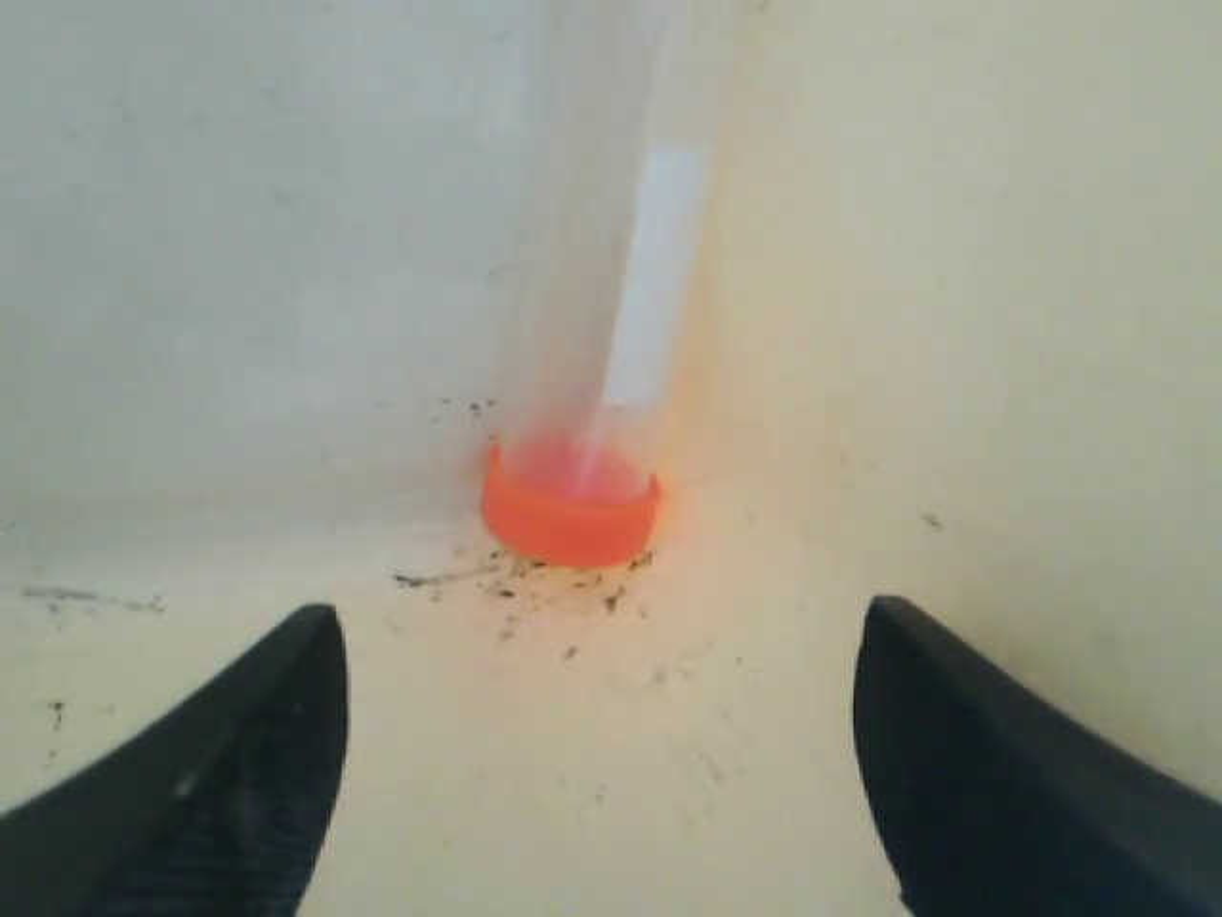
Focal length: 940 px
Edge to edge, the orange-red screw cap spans 3 centimetres.
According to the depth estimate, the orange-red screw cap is 20 centimetres from the camera.
